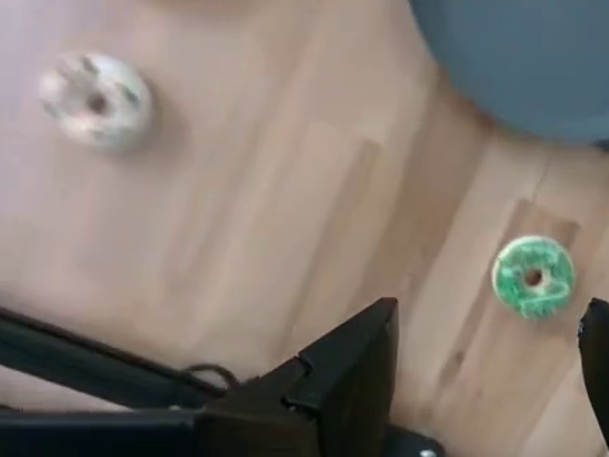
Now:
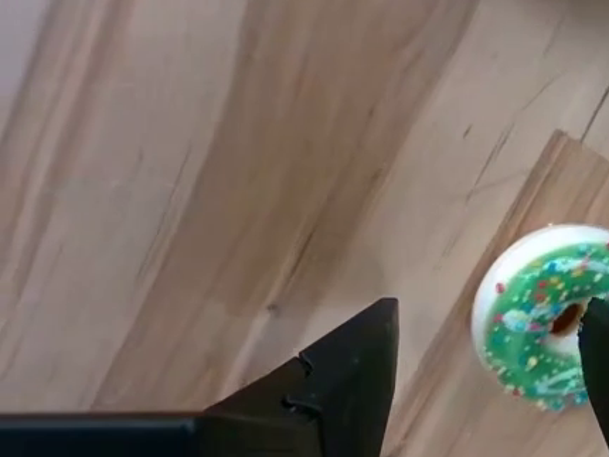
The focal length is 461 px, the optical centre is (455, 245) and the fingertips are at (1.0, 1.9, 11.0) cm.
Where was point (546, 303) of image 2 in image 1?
[518, 265]
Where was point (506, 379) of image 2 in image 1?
[510, 302]
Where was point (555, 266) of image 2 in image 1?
[522, 249]
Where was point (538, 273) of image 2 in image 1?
[515, 253]
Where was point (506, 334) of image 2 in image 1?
[506, 280]
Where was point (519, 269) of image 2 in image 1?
[508, 252]
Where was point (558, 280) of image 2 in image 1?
[523, 255]
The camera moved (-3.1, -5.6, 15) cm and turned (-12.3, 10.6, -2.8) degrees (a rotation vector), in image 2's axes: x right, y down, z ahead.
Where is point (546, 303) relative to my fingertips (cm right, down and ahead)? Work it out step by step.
Match in image 1: (518, 265)
Lens distortion: small
With the camera's turn undone = (518, 265) rotated by (12.3, -10.6, 2.8) degrees = (434, 166)
Disparity in y = 166 - 303 = -137 px
Pixels from centre = 166 - 245 = -79 px
Depth = (focal length × move down - pixels from centre × move ahead) / disparity = (461 × (-5.6) - (-79) × 15) / (-137) = (-2581.6 - (-1185)) / (-137) = -1396.6 / (-137) = 10.2 cm
Right of the camera = (x - centre x) × depth / focal length = (546 - 455) × 10.2 / 461 = 2.0 cm
Down from the camera = (y - centre y) × depth / focal length = (303 - 245) × 10.2 / 461 = 1.3 cm
From the fingertips = (right, down, depth) - fingertips = (2.0, 1.3, 10.2) - (1.0, 1.9, 11.0) = (1.0, -0.6, -0.8) cm
Is that point where the fingertips would close? yes
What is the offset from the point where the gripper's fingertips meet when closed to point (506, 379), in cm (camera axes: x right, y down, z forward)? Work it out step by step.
Match in image 1: (510, 302)
Lens distortion: small
With the camera's turn undone = (510, 302) rotated by (12.3, -10.6, 2.8) degrees = (424, 203)
Disparity in y = 203 - 379 = -176 px
Pixels from centre = 203 - 245 = -42 px
Depth = (focal length × move down - pixels from centre × move ahead) / disparity = (461 × (-5.6) - (-42) × 15) / (-176) = (-2581.6 - (-630)) / (-176) = -1951.6 / (-176) = 11.1 cm
Right of the camera = (x - centre x) × depth / focal length = (506 - 455) × 11.1 / 461 = 1.2 cm
Down from the camera = (y - centre y) × depth / focal length = (379 - 245) × 11.1 / 461 = 3.2 cm
From the fingertips = (right, down, depth) - fingertips = (1.2, 3.2, 11.1) - (1.0, 1.9, 11.0) = (0.2, 1.3, 0.1) cm
Is that point where the fingertips would close? maybe
